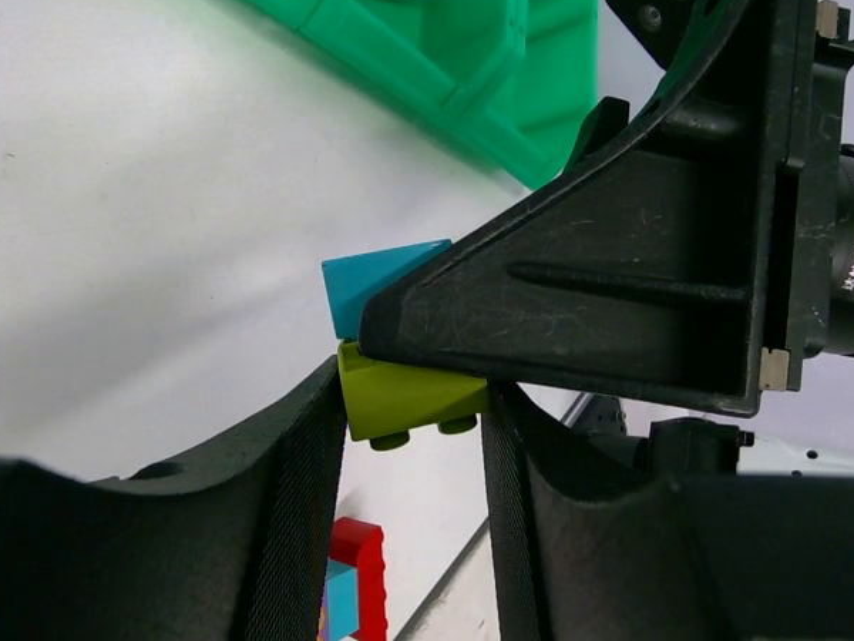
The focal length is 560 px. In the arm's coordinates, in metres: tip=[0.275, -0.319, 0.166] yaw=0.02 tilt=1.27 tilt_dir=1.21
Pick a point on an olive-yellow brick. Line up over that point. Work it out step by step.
Olive-yellow brick: at (403, 399)
Going straight down, the gripper lands at: (414, 369)
Offset right in the image ≈ -0.021 m
Offset up in the image ≈ -0.009 m
Image right, in the arm's axes = (cos(yaw), sin(yaw)) = (cos(0.02), sin(0.02)) = (1.000, 0.020)
Image up, in the arm's axes = (-sin(yaw), cos(yaw)) = (-0.020, 1.000)
Move = offset right × image right + offset up × image up = -0.021 × (1.000, 0.020) + (-0.009) × (-0.020, 1.000) = (-0.021, -0.009) m
New position = tip + move = (0.275, -0.319) + (-0.021, -0.009) = (0.254, -0.328) m
Length of the move = √((-0.021)² + (-0.009)²) = 0.023 m
Lined up to begin with (within 0.02 m)? 0.023 ≥ 0.02, so no
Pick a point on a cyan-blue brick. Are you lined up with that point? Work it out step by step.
Cyan-blue brick: at (370, 289)
Going straight down, the gripper lands at: (414, 369)
Offset right in the image ≈ -0.027 m
Offset up in the image ≈ 0.016 m
Image right, in the arm's axes = (cos(yaw), sin(yaw)) = (cos(0.02), sin(0.02)) = (1.000, 0.020)
Image up, in the arm's axes = (-sin(yaw), cos(yaw)) = (-0.020, 1.000)
Move = offset right × image right + offset up × image up = -0.027 × (1.000, 0.020) + 0.016 × (-0.020, 1.000) = (-0.027, 0.015) m
New position = tip + move = (0.275, -0.319) + (-0.027, 0.015) = (0.248, -0.304) m
Length of the move = √((-0.027)² + 0.015²) = 0.031 m
Lined up (within 0.02 m)? 0.031 ≥ 0.02, so no
